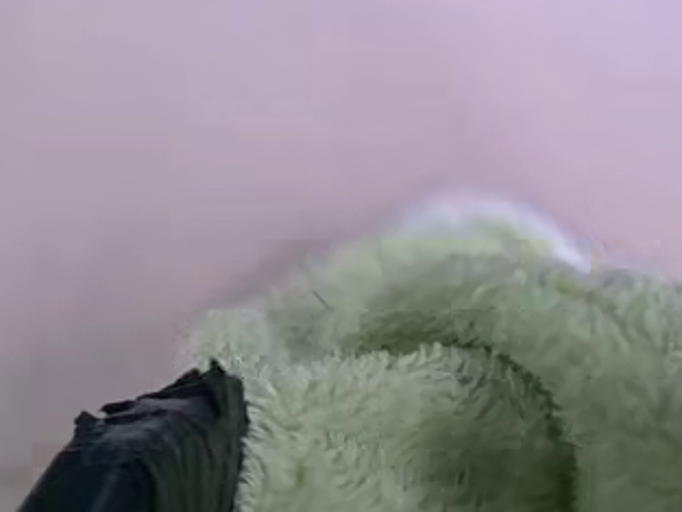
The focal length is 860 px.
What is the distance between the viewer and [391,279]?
0.440ft

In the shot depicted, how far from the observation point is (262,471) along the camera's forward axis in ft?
0.330

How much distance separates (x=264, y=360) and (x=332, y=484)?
0.028 m

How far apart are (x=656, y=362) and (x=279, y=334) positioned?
0.060 m

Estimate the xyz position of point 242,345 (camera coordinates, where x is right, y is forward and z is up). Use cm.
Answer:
(-1.4, 13.1, -1.4)

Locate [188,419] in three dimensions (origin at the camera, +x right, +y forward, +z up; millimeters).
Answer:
(-15, 88, -17)

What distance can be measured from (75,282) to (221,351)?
0.092 meters

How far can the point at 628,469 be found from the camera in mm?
96

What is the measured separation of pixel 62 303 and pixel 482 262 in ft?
0.380

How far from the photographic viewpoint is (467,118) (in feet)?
0.925

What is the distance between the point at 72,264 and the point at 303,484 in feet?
0.423

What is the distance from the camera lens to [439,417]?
0.358 feet

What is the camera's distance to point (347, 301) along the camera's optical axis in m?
0.135

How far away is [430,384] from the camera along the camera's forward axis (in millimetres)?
112

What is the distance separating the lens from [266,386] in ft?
0.359

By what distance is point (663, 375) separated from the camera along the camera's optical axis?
94mm

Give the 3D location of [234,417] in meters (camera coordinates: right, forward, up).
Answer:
(-0.012, 0.096, -0.018)

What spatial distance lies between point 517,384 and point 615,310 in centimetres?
1.7
